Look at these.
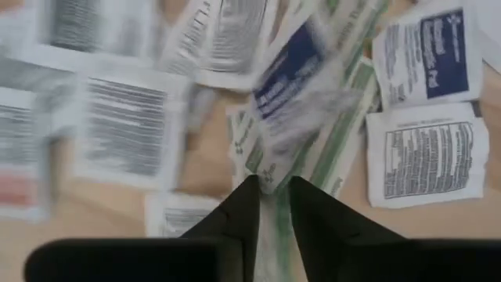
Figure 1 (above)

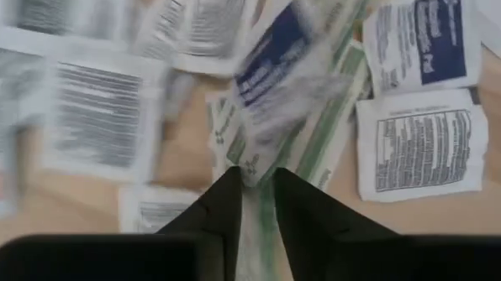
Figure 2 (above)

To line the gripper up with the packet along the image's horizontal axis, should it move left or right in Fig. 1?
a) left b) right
b
